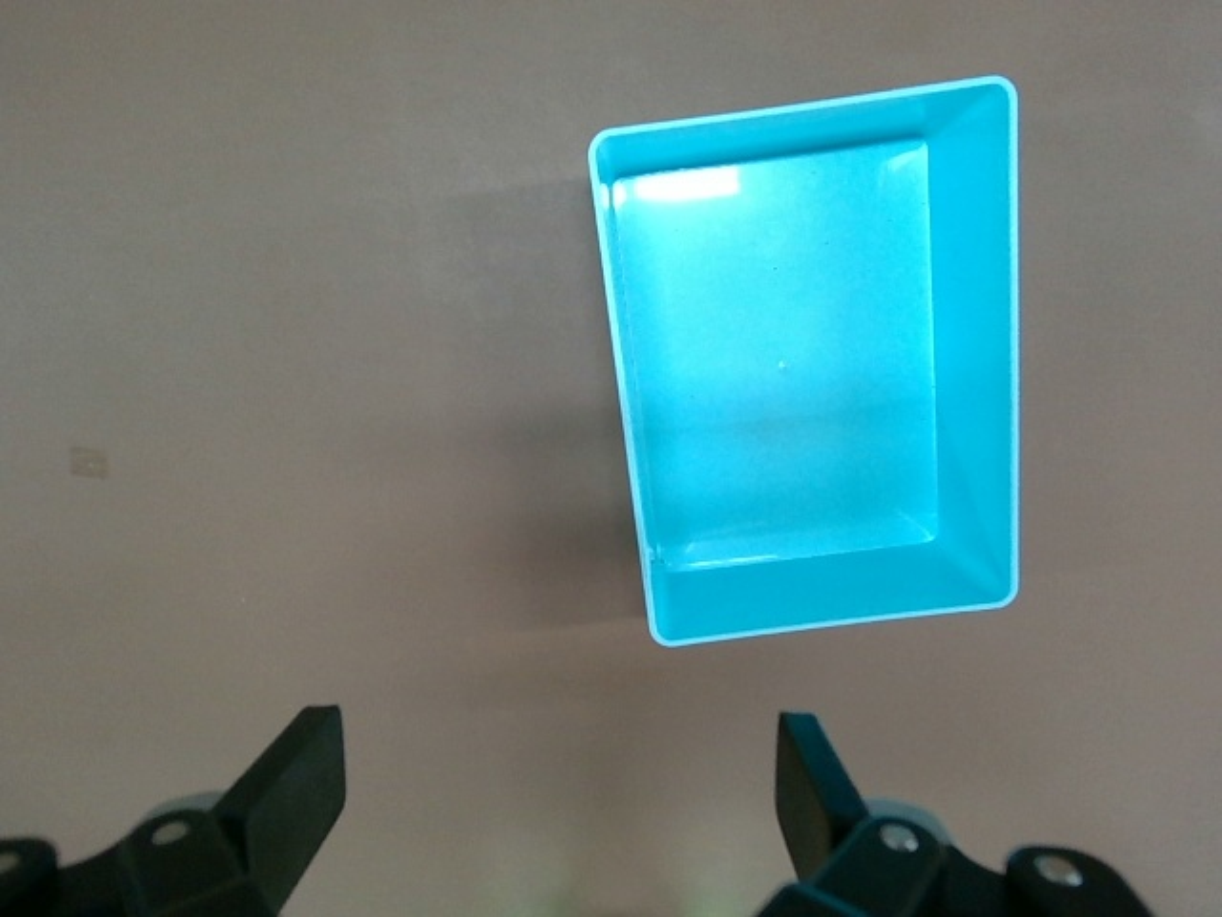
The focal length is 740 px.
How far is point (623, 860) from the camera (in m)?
0.649
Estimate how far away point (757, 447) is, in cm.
55.2
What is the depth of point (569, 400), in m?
0.547
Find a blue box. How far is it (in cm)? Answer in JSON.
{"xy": [812, 258], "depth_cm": 51.8}
